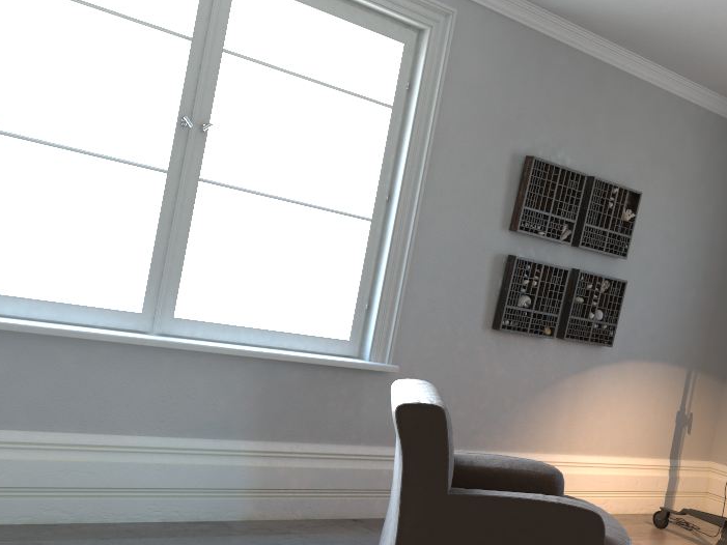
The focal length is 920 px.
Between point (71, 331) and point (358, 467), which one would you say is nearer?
point (71, 331)

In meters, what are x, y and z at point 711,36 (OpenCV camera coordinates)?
(1.81, -1.23, 4.92)

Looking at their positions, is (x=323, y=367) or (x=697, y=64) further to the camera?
(x=697, y=64)

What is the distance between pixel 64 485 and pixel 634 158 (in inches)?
151

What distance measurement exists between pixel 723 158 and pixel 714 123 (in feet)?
0.85

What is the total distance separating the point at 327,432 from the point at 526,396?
1.41 meters

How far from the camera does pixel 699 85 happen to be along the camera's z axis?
587 cm

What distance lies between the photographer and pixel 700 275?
6274mm

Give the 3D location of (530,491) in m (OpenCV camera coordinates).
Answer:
(0.67, 0.89, 3.77)

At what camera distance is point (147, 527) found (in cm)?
373

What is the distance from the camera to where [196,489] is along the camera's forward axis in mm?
3938

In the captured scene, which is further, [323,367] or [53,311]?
[323,367]

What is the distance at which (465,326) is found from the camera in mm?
4923

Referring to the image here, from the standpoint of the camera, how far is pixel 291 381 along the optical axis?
167 inches

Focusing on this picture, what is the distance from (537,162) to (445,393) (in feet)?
4.40

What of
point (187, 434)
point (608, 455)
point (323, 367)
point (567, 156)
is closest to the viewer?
point (187, 434)

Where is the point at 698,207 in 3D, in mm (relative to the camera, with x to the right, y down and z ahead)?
(2183, -423, 6171)

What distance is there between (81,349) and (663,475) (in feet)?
13.7

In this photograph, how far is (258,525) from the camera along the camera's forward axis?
160 inches

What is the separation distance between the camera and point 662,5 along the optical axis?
4.57m

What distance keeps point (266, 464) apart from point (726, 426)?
3.81m

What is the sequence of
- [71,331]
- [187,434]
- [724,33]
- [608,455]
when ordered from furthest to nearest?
[608,455] > [724,33] > [187,434] > [71,331]

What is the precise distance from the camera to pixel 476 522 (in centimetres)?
314
